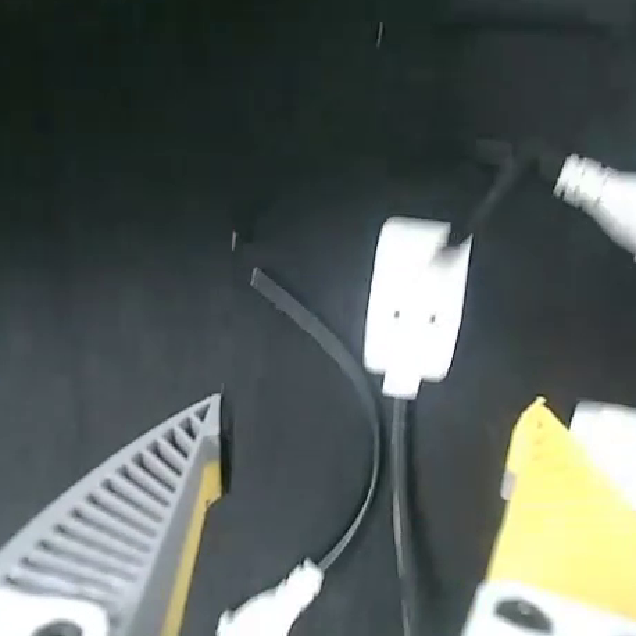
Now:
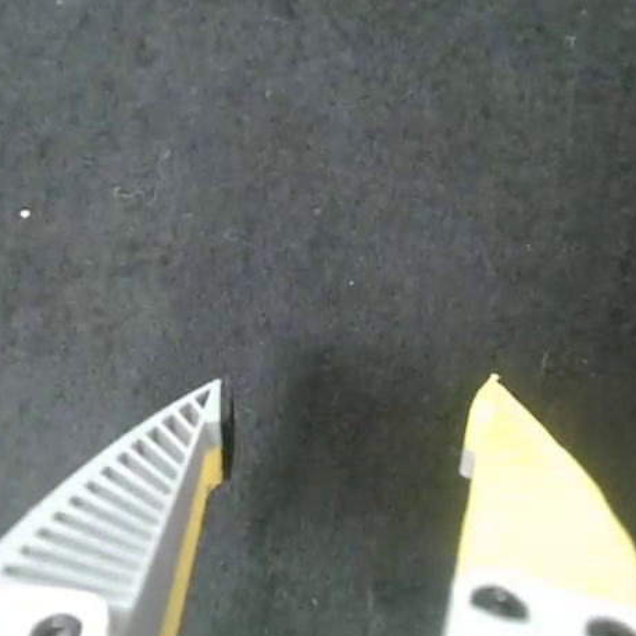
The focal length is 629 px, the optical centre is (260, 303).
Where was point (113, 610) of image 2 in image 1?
on the gripper
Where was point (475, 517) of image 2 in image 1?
on the gripper
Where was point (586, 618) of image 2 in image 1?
on the gripper
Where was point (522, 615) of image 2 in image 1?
on the gripper
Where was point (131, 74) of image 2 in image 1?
out of view
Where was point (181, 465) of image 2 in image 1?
on the gripper
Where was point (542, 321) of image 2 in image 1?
out of view
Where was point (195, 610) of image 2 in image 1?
out of view
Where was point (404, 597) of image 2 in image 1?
out of view
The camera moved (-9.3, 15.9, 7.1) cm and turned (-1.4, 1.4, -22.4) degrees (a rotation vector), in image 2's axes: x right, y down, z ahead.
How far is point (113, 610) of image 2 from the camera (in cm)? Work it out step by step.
Match in image 1: it moves with the camera, so can't triangulate
Depth by eye ≈ 7.4 cm
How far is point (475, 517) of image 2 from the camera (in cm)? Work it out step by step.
Match in image 1: it moves with the camera, so can't triangulate
Depth by eye ≈ 8.8 cm
